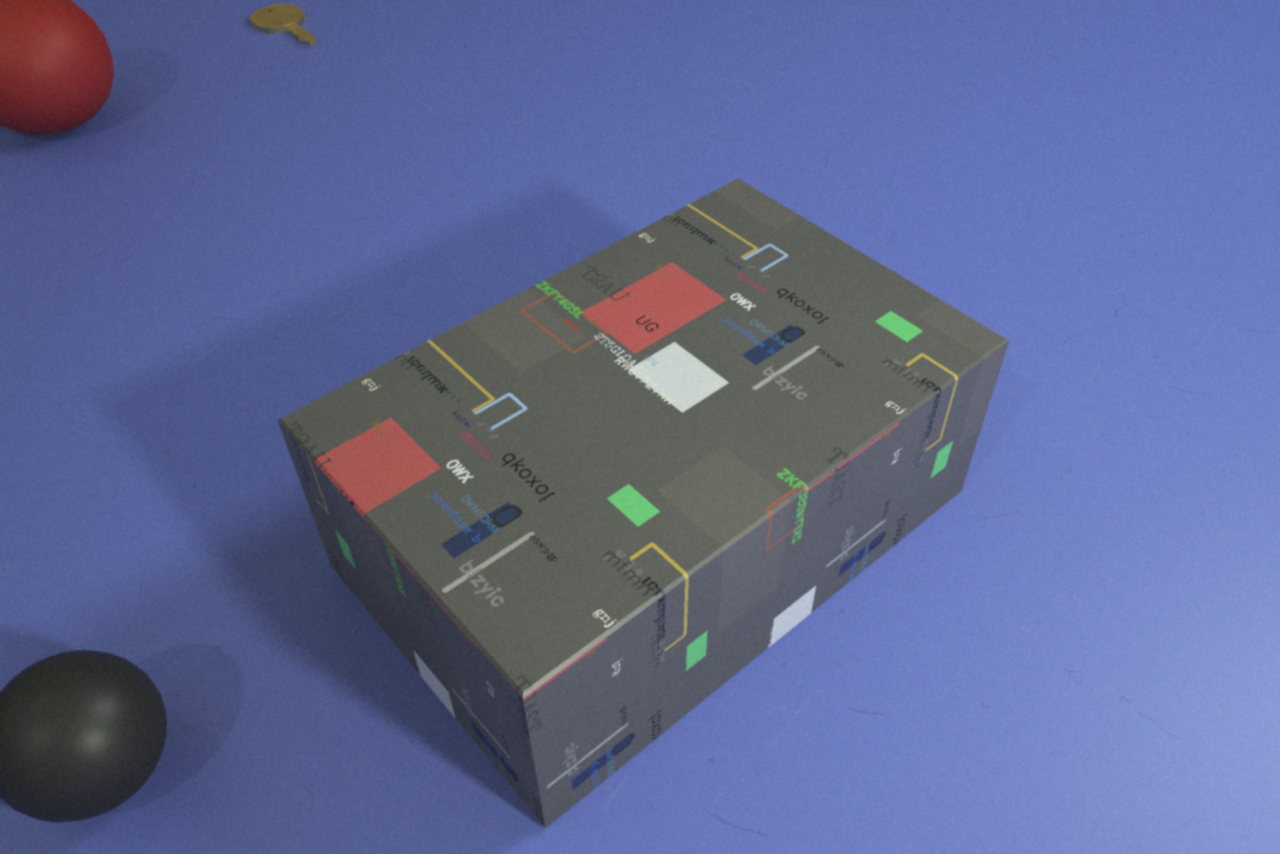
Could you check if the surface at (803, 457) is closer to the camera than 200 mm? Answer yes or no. No
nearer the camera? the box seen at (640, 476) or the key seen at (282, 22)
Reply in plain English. The box is closest.
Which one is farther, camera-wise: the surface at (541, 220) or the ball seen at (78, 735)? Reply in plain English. I think the surface at (541, 220).
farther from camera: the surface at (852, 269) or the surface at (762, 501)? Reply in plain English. It's the surface at (852, 269).
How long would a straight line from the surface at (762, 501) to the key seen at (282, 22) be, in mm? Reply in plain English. Estimated: 432 mm.
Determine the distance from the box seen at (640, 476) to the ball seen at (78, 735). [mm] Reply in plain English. Around 140 mm.
